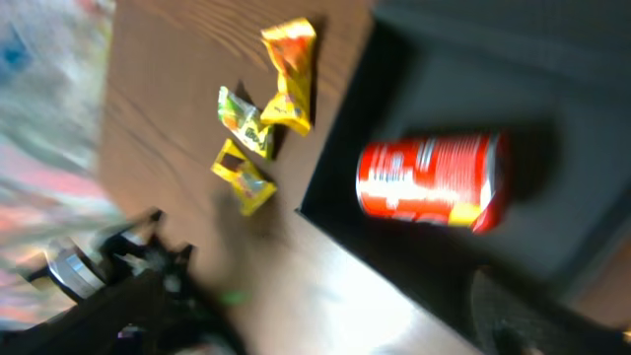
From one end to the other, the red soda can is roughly 10.7 centimeters.
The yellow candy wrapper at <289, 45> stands 3.6 centimeters high.
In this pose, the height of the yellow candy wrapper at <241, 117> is 2.6 centimeters.
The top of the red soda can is 7.3 centimeters above the tabletop.
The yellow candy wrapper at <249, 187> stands 2.7 centimeters high.
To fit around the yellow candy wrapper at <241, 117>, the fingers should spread 4.4 centimeters.
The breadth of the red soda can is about 6.4 centimeters.
